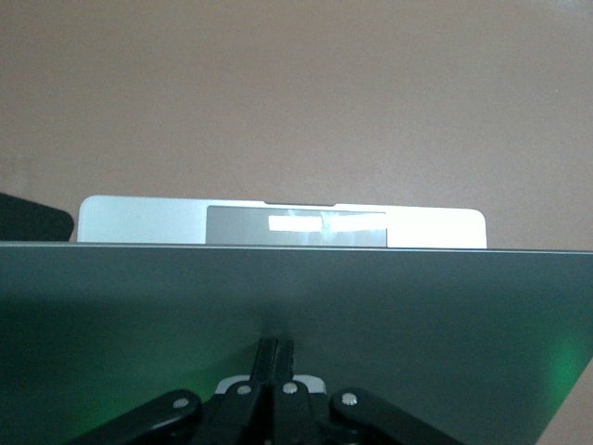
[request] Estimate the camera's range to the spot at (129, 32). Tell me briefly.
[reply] 0.272 meters or so.
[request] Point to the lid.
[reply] (389, 315)
